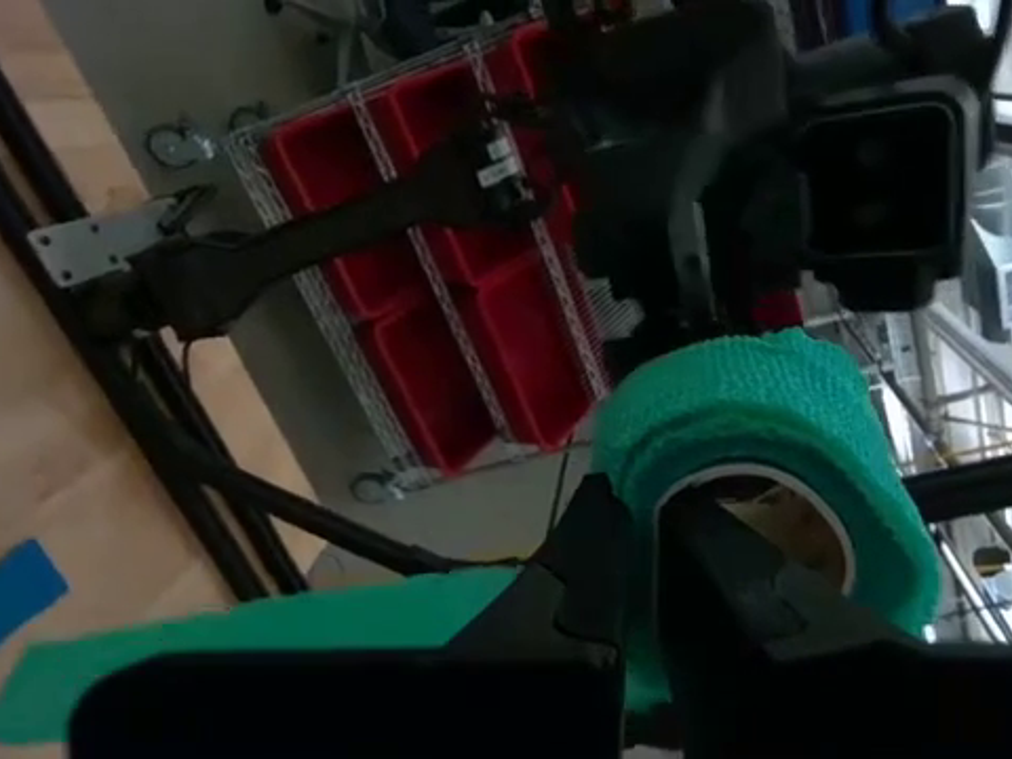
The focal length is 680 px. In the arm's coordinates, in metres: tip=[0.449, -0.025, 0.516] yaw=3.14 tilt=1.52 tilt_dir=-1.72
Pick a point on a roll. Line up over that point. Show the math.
Roll: pixel (757, 431)
Spot straight below the gripper: (634, 504)
Gap right in the picture ≈ -0.012 m, after correcting for the viewing angle (in raw pixels, the point is right of the landing spot)
Gap up in the picture ≈ -0.007 m, after correcting for the viewing angle (in raw pixels, the point is above the landing spot)
Picture right, in the arm's axes = (cos(yaw), sin(yaw)) = (cos(3.14), sin(3.14)) = (-1.000, 0.002)
Picture up, in the arm's axes = (-sin(yaw), cos(yaw)) = (-0.002, -1.000)
Move = gap right · picture right + gap up · picture up = -0.012 · (-1.000, 0.002) + (-0.007) · (-0.002, -1.000) = (0.012, 0.007) m
Goal = tip + move = (0.449, -0.025) + (0.012, 0.007) = (0.461, -0.018) m
Length of the move = √(0.012² + 0.007²) = 0.014 m
Lined up before the move (within 0.02 m)? 0.014 < 0.02, so yes
